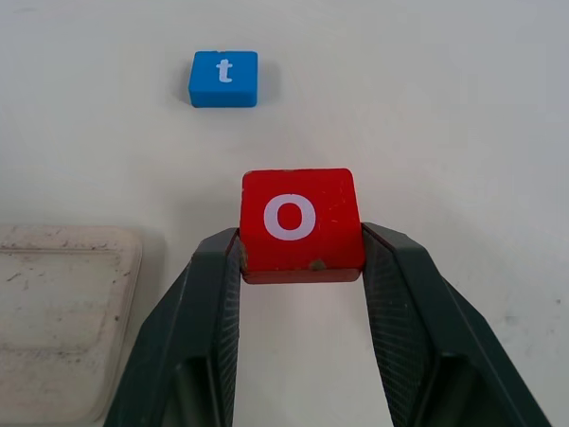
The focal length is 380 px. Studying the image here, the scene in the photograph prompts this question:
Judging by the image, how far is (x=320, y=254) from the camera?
9.5cm

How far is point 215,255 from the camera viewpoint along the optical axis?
78 mm

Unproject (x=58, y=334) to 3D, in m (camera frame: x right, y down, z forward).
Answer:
(-0.072, 0.038, 0.116)

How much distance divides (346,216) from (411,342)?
42 mm

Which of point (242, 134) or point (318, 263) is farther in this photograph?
point (242, 134)

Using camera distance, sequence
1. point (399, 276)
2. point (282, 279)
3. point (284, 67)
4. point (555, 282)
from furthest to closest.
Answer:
point (284, 67)
point (555, 282)
point (282, 279)
point (399, 276)

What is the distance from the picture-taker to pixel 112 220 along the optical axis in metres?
0.139

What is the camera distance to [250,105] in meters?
0.170

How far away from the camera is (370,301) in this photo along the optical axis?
0.093 meters

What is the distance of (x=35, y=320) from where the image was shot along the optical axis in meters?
0.119

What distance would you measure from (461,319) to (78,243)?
0.125m

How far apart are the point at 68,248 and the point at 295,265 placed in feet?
0.288

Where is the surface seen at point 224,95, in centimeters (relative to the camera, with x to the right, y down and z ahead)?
(-2.7, -5.3, 16.5)

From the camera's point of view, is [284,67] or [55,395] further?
[284,67]

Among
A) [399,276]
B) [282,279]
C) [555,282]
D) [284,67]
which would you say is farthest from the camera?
[284,67]

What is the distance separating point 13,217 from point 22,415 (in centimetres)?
7.1

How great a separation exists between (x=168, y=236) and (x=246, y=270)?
53 millimetres

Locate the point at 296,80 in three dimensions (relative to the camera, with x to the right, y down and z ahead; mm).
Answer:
(6, -66, 182)

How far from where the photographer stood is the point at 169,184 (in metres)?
0.149

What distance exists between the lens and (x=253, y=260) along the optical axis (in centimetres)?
9.6

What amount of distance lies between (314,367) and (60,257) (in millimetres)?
95

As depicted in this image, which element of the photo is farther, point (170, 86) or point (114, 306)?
point (170, 86)

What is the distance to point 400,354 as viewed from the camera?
70 millimetres
